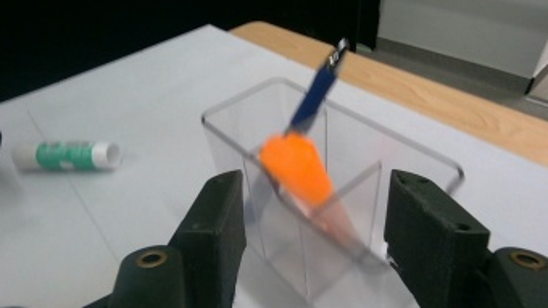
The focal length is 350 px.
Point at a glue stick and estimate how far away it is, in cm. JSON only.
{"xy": [58, 155], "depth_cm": 31.9}
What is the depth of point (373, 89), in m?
0.430
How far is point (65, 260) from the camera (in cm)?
25.9
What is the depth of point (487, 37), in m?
1.433
